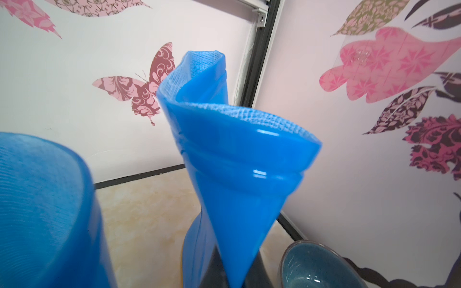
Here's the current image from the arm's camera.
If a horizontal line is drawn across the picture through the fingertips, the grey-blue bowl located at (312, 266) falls below it.
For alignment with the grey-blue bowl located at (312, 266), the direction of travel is right.
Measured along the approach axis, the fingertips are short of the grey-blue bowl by 96 millimetres.
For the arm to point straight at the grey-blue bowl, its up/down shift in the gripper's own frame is 225 millimetres down.
